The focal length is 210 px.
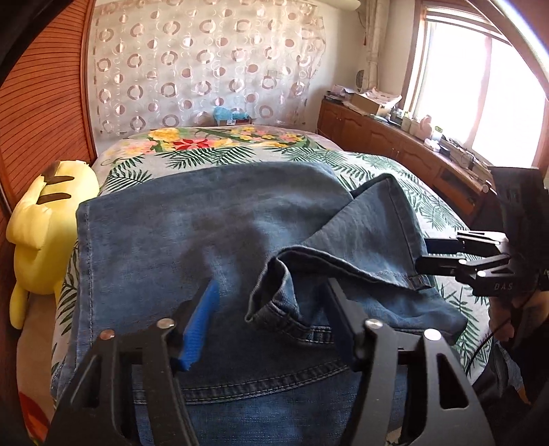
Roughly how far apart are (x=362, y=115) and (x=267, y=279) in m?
1.899

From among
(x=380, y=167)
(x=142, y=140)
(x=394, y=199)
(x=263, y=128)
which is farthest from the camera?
(x=263, y=128)

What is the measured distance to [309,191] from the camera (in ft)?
0.611

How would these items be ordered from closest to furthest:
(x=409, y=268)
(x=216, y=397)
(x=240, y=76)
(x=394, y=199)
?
(x=216, y=397) → (x=409, y=268) → (x=394, y=199) → (x=240, y=76)

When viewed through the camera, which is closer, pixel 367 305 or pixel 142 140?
pixel 367 305

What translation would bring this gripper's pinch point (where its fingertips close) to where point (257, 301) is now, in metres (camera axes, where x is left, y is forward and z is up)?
(0.006, -0.015, -0.004)

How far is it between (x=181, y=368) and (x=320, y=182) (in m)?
0.183

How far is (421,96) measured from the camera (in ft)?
4.296

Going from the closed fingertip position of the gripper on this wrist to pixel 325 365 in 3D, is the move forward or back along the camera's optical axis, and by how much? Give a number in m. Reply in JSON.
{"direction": "back", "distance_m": 0.025}

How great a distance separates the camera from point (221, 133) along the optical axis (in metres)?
1.143

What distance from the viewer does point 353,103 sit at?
1.609 m

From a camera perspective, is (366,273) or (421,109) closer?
(366,273)

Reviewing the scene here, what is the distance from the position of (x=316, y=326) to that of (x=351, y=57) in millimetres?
2613

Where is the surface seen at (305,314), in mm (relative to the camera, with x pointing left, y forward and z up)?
(-21, 118, -48)

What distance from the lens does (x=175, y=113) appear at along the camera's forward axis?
1.571m

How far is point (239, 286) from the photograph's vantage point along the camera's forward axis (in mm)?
133

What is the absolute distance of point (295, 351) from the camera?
0.111 m

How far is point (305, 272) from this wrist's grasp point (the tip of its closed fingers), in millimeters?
25

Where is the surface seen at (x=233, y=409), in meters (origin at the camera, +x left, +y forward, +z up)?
(0.018, 0.081, -0.091)

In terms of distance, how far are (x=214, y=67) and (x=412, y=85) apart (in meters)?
1.812

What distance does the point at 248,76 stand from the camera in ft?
5.127

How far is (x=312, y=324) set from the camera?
0.115m

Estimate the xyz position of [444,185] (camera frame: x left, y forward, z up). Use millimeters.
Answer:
(-1122, 1001, 299)

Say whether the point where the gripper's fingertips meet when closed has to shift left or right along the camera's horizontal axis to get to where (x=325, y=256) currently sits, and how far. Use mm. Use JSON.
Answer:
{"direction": "right", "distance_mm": 35}

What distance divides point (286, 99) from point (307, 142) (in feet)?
3.034

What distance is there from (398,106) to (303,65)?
3.223 feet
